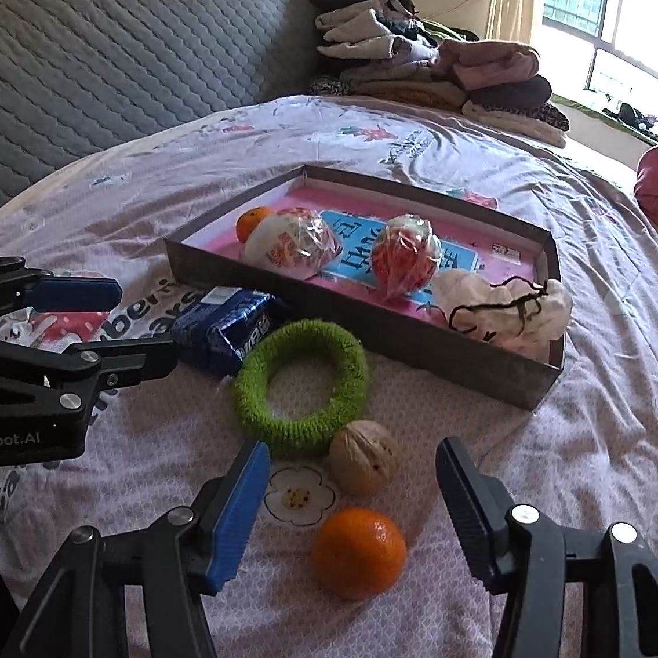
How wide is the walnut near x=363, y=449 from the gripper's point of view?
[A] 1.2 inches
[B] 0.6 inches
[A]
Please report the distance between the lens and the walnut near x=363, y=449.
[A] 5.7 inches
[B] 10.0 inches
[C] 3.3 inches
[A]
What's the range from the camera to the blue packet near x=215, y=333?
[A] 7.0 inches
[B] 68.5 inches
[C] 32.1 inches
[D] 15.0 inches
[A]
